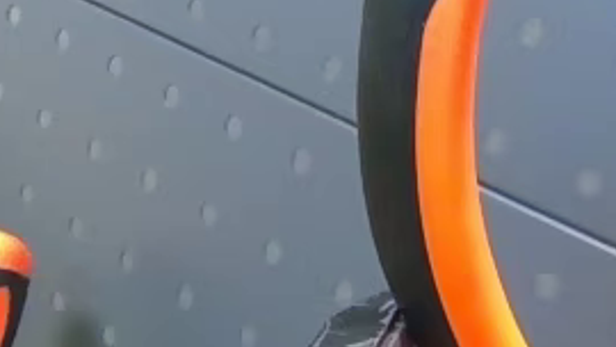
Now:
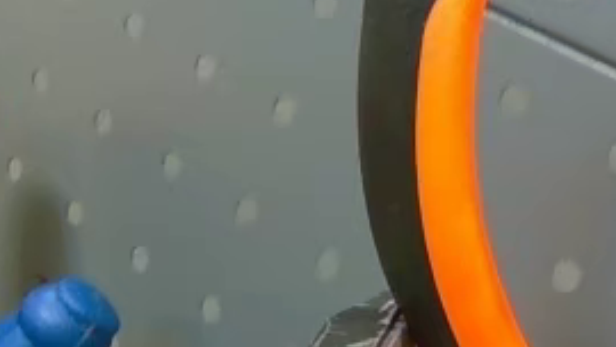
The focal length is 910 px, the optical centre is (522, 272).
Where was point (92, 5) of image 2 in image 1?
[115, 163]
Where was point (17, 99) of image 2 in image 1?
[57, 242]
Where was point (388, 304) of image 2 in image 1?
on the gripper
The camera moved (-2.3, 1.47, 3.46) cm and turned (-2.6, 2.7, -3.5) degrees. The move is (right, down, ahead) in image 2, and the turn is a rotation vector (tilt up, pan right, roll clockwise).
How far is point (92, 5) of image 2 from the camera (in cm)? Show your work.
Match in image 1: (115, 163)
Lens distortion: small
Without the rotation = (115, 163) rotated by (2.6, -2.7, 3.5) degrees = (68, 91)
Parallax in y = 91 - 5 = 86 px
Pixels from centre = 91 - 272 = -181 px
Depth = (focal length · move down - pixels from centre · move ahead) / parallax = (910 · 1.47 - (-181) · 3.46) / 86 = (1337.7 - (-626.26)) / 86 = 1963.96 / 86 = 22.8 cm
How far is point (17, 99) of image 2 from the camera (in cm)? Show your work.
Match in image 1: (57, 242)
Lens distortion: small
Without the rotation = (57, 242) rotated by (2.6, -2.7, 3.5) degrees = (4, 169)
Parallax in y = 169 - 99 = 70 px
Pixels from centre = 169 - 272 = -103 px
Depth = (focal length · move down - pixels from centre · move ahead) / parallax = (910 · 1.47 - (-103) · 3.46) / 70 = (1337.7 - (-356.38)) / 70 = 1694.08 / 70 = 24.2 cm
